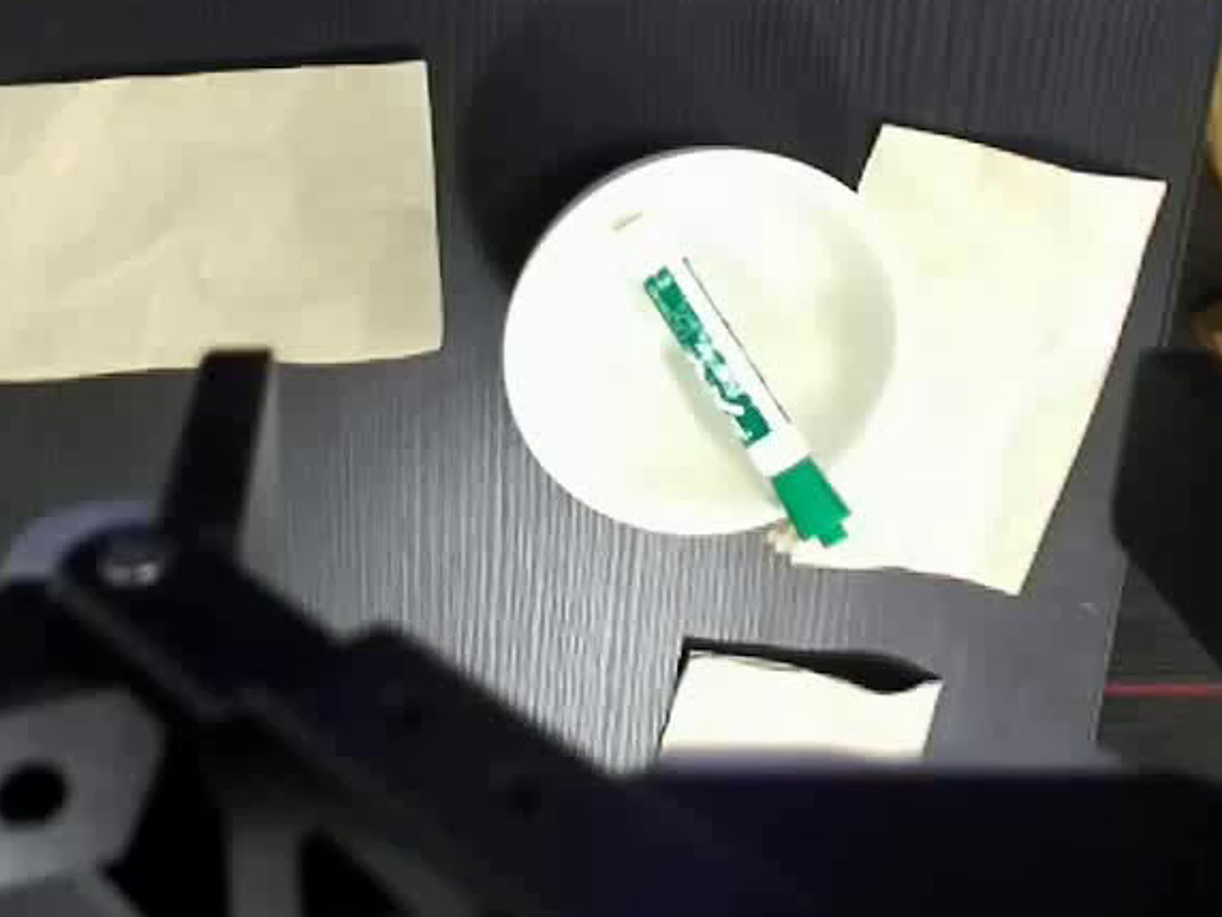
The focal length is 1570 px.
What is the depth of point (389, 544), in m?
0.58
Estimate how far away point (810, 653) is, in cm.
60.3
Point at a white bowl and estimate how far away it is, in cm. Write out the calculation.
Location: (629, 437)
Endpoints: (503, 340), (896, 340)
Span in pixels = 896 - 503 = 393 px
True span: about 13.0 cm
Depth = focal length * true span / span in pixels = 1570 * 13.0 / 393 = 51.9 cm
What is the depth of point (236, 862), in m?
0.10
